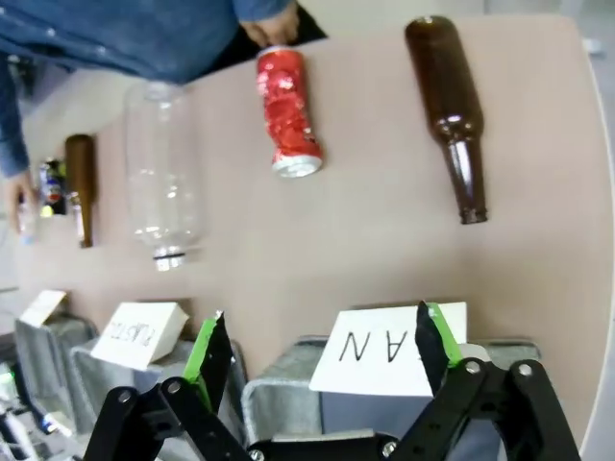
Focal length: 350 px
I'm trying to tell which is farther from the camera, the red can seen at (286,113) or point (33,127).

It's point (33,127).

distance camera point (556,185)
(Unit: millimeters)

It's roughly 275 millimeters from the lens.

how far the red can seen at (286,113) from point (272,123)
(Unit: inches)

Around 0.7 inches, point to point.

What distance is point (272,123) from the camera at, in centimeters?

About 33.6 centimeters.

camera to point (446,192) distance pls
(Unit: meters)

I'd say 0.319 meters.

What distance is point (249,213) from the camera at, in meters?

Estimated at 0.405 meters.

